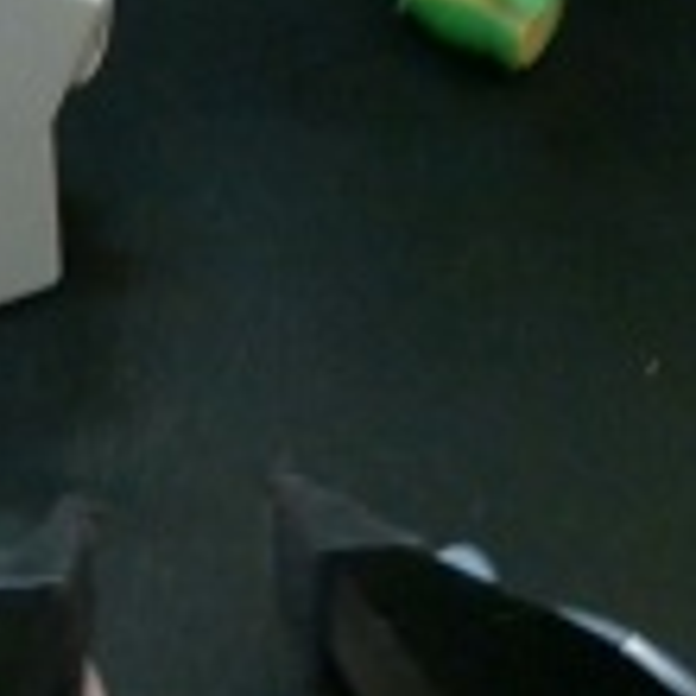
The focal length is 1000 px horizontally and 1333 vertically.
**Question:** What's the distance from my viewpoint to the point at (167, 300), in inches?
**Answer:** ~14.8 in

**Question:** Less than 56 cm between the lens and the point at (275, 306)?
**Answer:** yep

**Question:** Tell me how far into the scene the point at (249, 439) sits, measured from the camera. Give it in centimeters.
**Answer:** ~35.8 cm

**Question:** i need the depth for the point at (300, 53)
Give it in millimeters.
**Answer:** ~445 mm

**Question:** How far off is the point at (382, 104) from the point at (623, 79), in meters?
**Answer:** ~0.112 m

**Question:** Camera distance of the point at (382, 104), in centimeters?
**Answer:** ~44.1 cm

